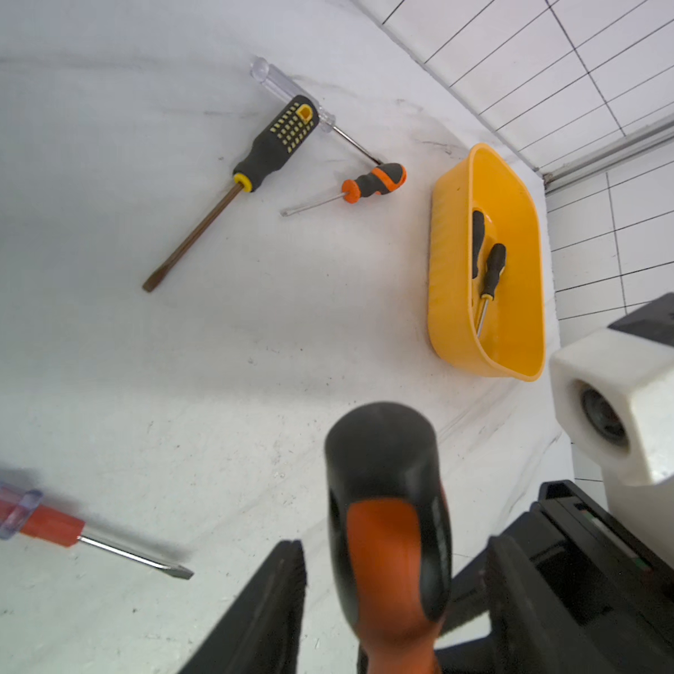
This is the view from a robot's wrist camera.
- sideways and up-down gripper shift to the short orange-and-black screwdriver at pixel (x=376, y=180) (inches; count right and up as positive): (-0.2, +2.0)
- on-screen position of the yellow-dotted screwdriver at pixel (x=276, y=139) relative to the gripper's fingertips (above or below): above
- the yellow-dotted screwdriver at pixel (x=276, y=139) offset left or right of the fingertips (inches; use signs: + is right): -3.1
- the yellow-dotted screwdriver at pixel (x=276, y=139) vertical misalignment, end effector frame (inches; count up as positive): +3.3
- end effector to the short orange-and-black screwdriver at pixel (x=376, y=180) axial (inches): 12.6
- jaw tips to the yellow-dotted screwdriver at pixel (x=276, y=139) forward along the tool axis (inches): 9.9
